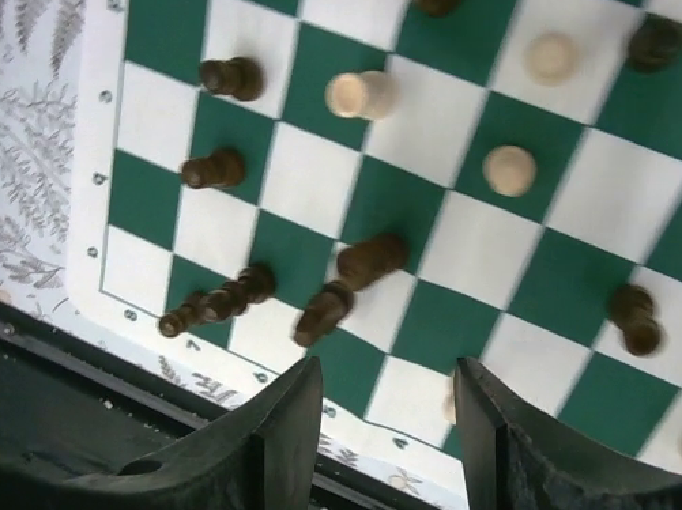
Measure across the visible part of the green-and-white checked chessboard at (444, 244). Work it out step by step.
Physical size ≈ 19.4 cm
Opposite edges: (444, 18), (444, 484)
Size in pixels = 484 - 18 = 466 px
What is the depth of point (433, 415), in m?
0.24
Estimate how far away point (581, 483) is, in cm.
6.1
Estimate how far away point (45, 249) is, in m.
0.27
